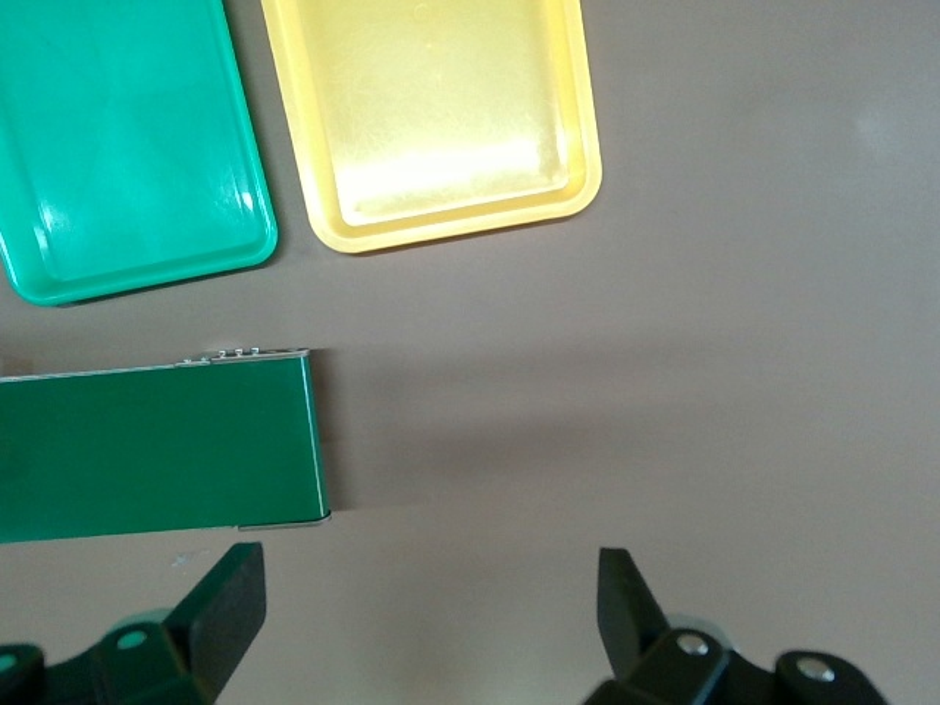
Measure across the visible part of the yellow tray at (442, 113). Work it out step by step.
Physical size: about 26.1 cm
Edge pixels: (291, 129), (589, 86)
Size in pixels = sqrt((589 - 291)^2 + (129 - 86)^2) = 301 px
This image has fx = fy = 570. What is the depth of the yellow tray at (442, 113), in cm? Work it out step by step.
Distance from the camera = focal length * physical size / size in pixels = 570 * 26.1 / 301 = 49.4 cm
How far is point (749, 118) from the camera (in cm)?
51.4
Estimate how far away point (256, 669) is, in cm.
61.5
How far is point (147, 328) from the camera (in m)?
0.547
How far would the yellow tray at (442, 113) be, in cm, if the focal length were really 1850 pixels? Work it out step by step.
Distance from the camera = focal length * physical size / size in pixels = 1850 * 26.1 / 301 = 160.4 cm
